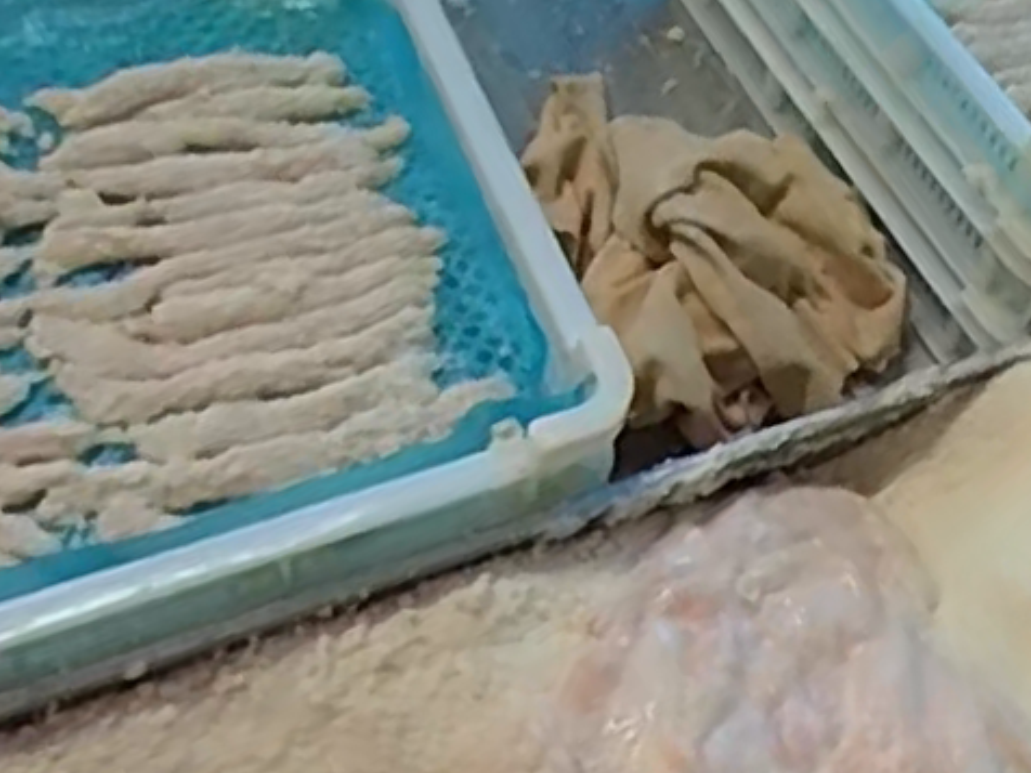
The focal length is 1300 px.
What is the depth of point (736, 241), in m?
0.667
